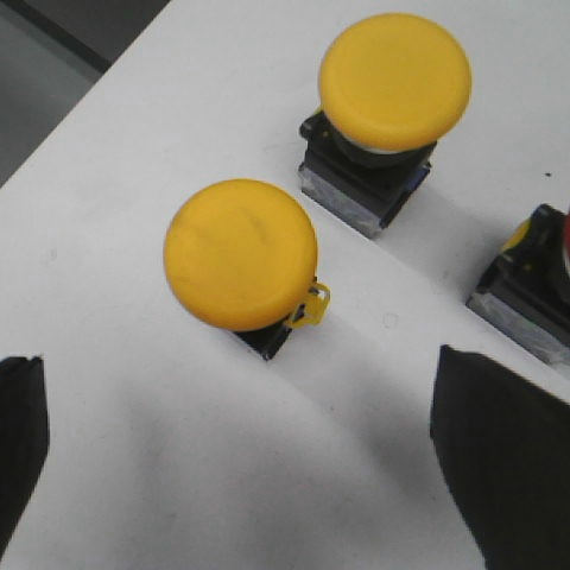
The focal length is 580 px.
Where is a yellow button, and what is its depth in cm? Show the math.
Position in the image: (394, 74)
Edges: (320, 81), (470, 81)
Apparent span = 470 - 320 = 150 px
Physical span ≈ 3.7 cm
Depth = focal length · physical span / apparent span = 580 · 3.7 / 150 = 14.3 cm
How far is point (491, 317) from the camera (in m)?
0.198
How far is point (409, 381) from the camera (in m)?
0.200
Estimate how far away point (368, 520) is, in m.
0.189
